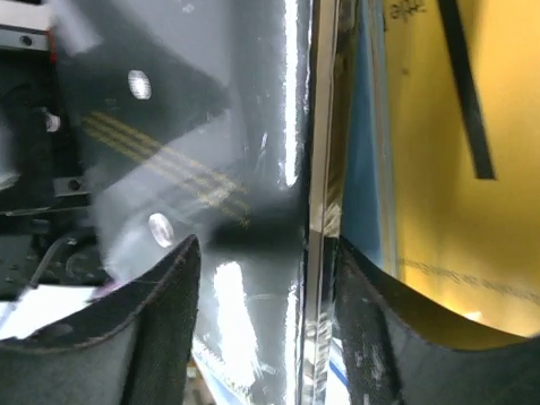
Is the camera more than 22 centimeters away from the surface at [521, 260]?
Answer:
No
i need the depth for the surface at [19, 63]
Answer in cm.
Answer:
~23.1 centimeters
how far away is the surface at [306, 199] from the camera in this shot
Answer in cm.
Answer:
~11.8 centimeters
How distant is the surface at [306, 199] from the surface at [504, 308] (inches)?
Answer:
~2.3 inches
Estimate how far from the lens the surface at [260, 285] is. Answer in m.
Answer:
~0.146 meters
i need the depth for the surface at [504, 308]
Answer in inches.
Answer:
~4.6 inches
